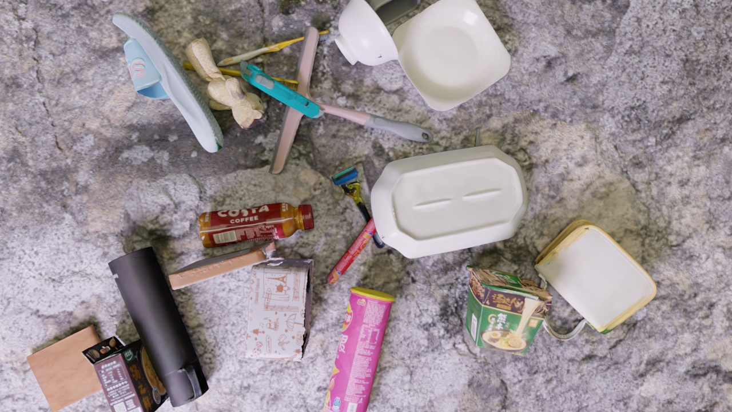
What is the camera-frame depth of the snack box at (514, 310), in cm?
82.0
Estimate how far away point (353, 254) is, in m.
0.83
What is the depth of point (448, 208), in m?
0.81
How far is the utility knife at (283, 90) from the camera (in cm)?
82.7
